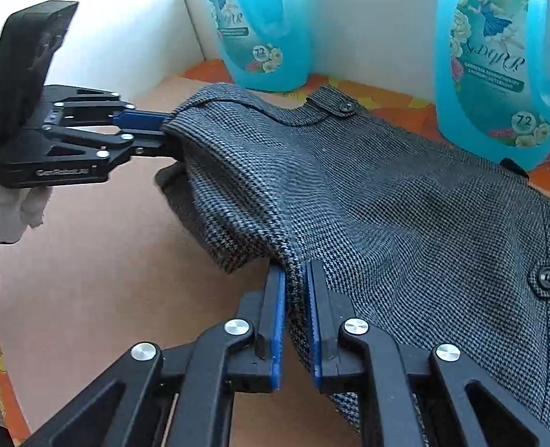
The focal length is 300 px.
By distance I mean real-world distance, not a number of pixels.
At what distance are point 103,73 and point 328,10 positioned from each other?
1.331ft

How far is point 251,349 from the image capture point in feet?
0.248

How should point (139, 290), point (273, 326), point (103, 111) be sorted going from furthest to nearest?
point (139, 290), point (103, 111), point (273, 326)

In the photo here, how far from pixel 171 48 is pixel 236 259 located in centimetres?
55.1

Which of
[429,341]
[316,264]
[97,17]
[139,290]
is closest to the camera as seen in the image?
[316,264]

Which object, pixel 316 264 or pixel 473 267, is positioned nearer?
pixel 316 264

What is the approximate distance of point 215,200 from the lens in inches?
5.96

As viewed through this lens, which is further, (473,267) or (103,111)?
(103,111)

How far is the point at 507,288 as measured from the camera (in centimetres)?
14.7

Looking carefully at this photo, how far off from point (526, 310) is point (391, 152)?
183 mm

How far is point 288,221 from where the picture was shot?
0.142 m

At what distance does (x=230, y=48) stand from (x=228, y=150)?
1.043ft

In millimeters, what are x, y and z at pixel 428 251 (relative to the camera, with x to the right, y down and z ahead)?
(106, 22, 190)

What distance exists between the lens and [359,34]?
0.323 metres

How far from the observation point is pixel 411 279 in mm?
180

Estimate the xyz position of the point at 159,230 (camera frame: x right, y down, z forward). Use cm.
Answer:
(-11.6, 0.8, 28.7)

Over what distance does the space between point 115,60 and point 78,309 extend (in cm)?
43.9

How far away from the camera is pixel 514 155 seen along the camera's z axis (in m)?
0.226

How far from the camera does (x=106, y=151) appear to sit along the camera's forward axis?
6.22 inches

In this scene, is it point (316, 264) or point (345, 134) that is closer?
point (316, 264)

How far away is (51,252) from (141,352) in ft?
1.112

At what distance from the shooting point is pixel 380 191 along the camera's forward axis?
8.95 inches

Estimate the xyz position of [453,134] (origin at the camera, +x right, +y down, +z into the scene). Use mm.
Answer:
(192, -92, 272)
